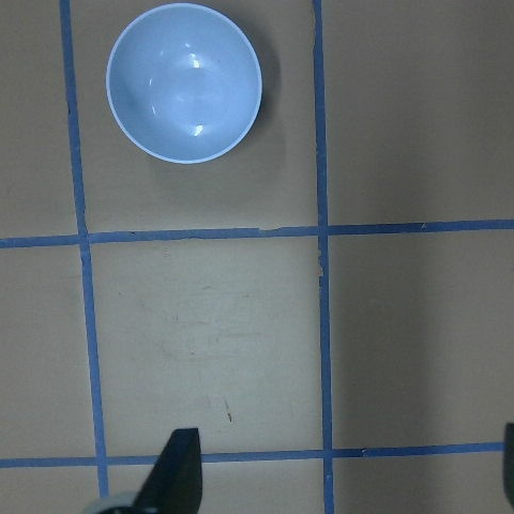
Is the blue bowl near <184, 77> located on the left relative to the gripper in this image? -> yes
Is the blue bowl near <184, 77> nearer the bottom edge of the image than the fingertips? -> no
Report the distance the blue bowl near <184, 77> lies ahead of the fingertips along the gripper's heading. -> 33.7 centimeters
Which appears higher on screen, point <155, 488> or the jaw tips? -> the jaw tips
